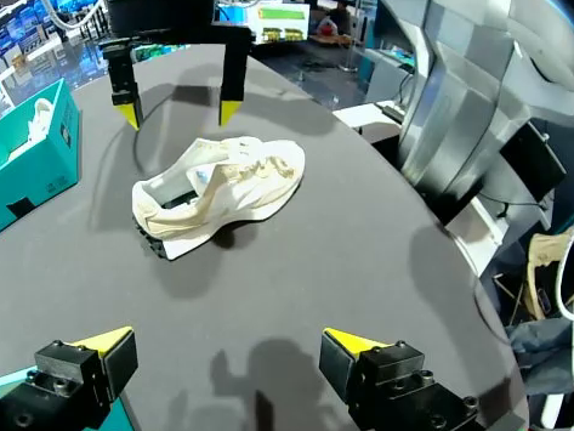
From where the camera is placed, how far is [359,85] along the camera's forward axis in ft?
7.929

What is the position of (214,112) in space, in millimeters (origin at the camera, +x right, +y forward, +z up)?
(-164, 562, 250)

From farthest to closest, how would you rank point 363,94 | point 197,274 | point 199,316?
point 363,94, point 197,274, point 199,316

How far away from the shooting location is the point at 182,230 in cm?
31.9

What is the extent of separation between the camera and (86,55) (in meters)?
1.990

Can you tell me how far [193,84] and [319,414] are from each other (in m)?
0.810

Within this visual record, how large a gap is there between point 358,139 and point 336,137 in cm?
5.4

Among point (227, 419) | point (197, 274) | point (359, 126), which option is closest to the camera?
point (227, 419)

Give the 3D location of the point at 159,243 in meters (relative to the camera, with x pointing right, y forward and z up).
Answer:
(-0.188, 0.346, -0.039)

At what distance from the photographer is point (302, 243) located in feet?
1.270

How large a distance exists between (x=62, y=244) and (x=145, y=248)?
0.180m

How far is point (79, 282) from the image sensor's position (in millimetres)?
297

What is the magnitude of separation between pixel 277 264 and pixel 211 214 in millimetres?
116

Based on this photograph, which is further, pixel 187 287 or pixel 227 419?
pixel 187 287

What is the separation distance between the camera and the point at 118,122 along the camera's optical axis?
1.742 ft

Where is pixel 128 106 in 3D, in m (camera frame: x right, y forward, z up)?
(-0.147, 0.198, 0.112)

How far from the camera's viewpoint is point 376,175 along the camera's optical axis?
49.5cm

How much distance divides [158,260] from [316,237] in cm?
24.3

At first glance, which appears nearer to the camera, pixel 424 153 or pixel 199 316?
pixel 199 316

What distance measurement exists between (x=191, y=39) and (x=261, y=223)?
286 millimetres

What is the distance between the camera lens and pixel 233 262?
1.169 ft

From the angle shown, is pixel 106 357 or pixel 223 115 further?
pixel 223 115

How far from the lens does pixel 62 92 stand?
1.368 ft
